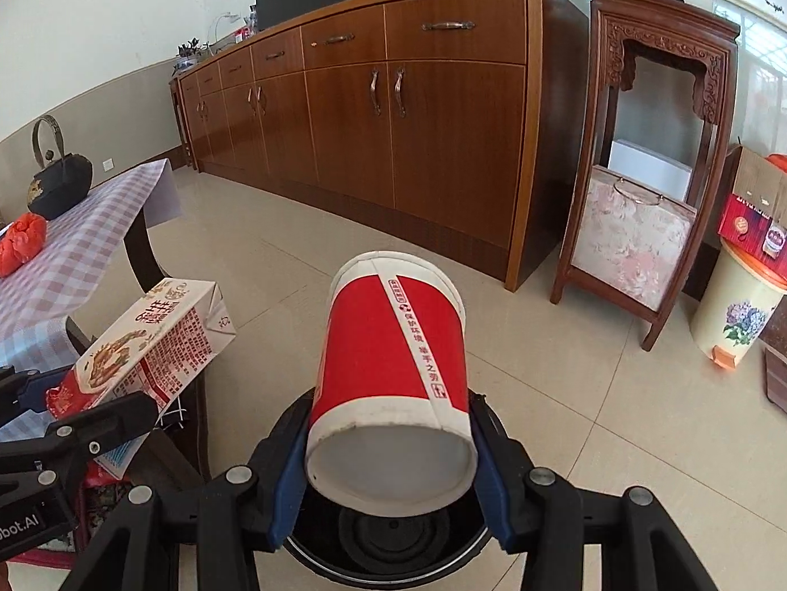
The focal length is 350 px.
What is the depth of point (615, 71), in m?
0.43
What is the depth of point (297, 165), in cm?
124.7
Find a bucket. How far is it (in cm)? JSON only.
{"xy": [389, 450], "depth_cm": 8.5}
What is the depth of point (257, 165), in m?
1.48
